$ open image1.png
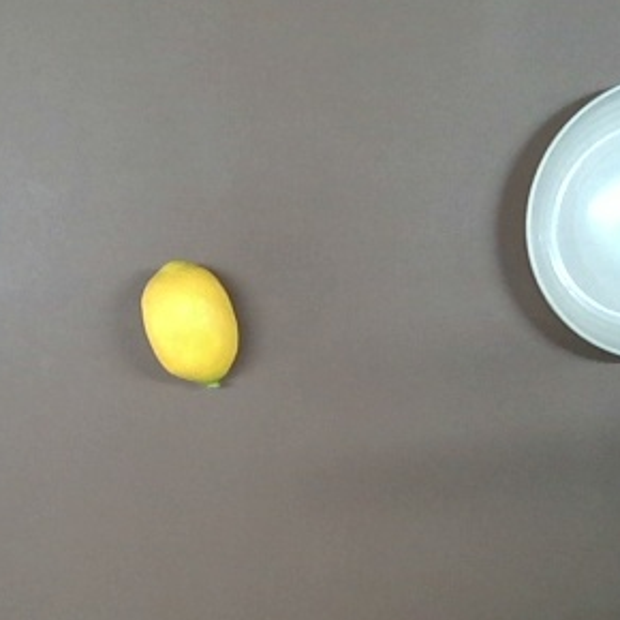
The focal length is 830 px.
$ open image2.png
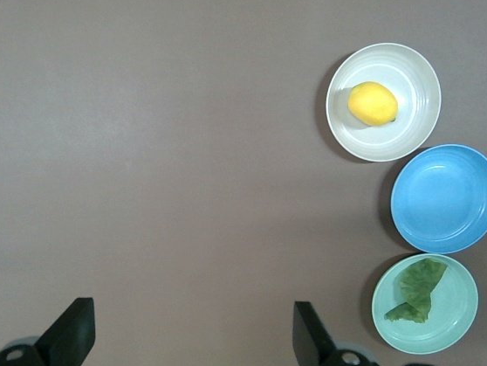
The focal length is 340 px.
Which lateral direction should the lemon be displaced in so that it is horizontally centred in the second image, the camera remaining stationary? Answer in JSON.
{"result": "left"}
